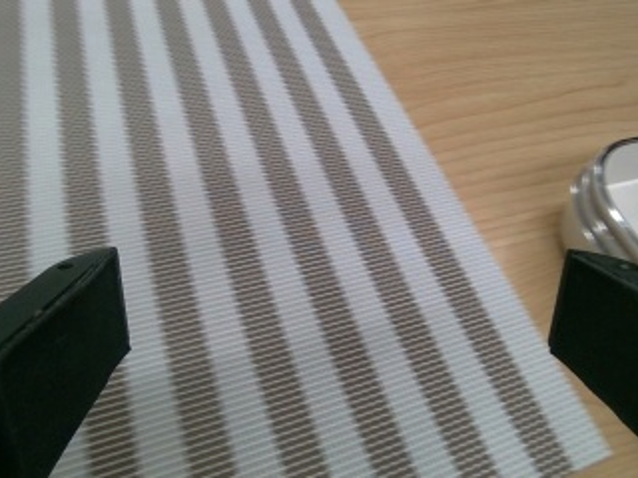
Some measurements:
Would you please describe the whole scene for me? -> A mat with pale and grey-brown stripes lies flat on a light wood-grain surface and fills much of the view. At the right edge, a pale rounded object with a shiny, ridged rim is partly visible. Two dark gripper fingers reach in from the left and right sides.
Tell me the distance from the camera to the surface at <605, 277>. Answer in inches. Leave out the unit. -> 3.1
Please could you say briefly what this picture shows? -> It shows a close view of a striped mat on a wooden-looking surface, with black gripper fingers at the sides and part of a pale rounded object on the right.
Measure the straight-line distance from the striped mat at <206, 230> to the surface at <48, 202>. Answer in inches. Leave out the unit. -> 2.0
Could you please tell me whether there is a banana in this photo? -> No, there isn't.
